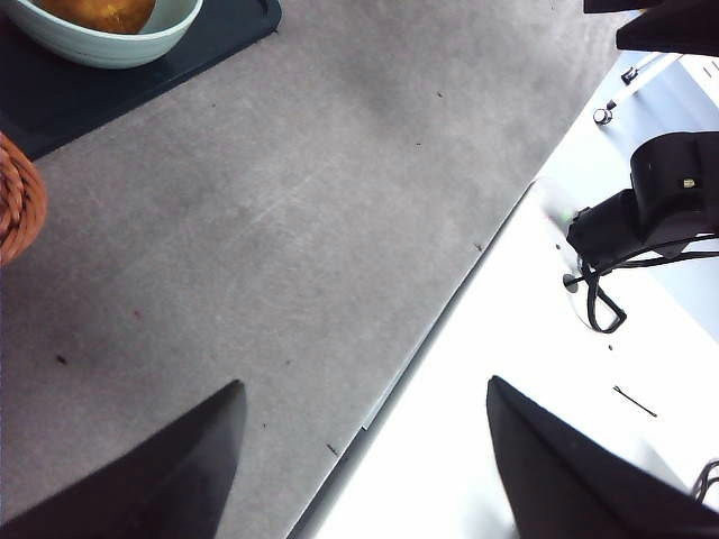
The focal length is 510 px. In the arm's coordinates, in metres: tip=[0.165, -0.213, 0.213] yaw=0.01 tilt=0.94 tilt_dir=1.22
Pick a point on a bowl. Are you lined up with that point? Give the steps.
Bowl: pixel (100, 51)
Where the gripper would land, going straight down: (216, 480)
Error right in the image ≈ -0.106 m
Error up in the image ≈ 0.214 m
Image right, in the arm's axes = (cos(yaw), sin(yaw)) = (cos(0.01), sin(0.01)) = (1.000, 0.010)
Image up, in the arm's axes = (-sin(yaw), cos(yaw)) = (-0.010, 1.000)
Move = error right * image right + error up * image up = -0.106 * (1.000, 0.010) + 0.214 * (-0.010, 1.000) = (-0.108, 0.213) m
New position = tip + move = (0.165, -0.213) + (-0.108, 0.213) = (0.057, 0.000) m
Distance to move = sqrt((-0.108)^2 + 0.213^2) = 0.239 m
Lined up (within 0.02 m)? 0.239 >= 0.02, so no
